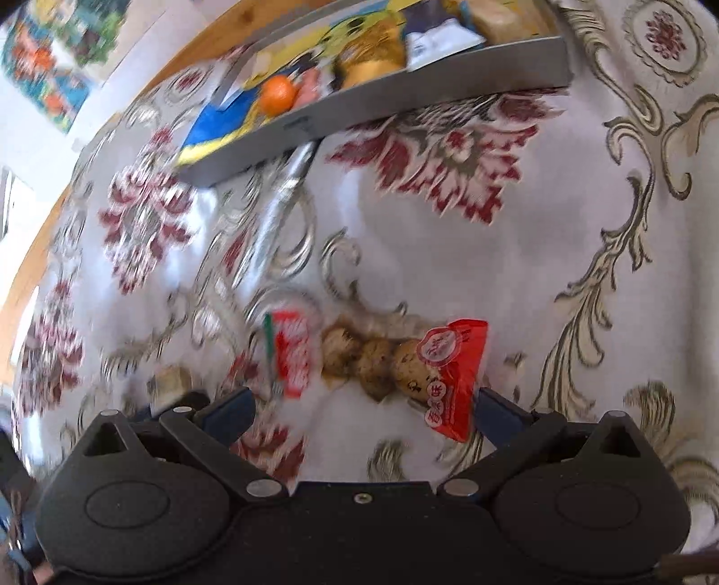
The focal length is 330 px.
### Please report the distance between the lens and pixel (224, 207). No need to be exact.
Roughly 12 in.

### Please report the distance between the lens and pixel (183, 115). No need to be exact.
Roughly 12 in.

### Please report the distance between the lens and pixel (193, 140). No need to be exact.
Roughly 11 in.

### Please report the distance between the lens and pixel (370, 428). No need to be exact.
Roughly 7 in.

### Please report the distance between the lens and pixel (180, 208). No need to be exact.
Roughly 12 in.

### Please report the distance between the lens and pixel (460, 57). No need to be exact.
Roughly 5 in.

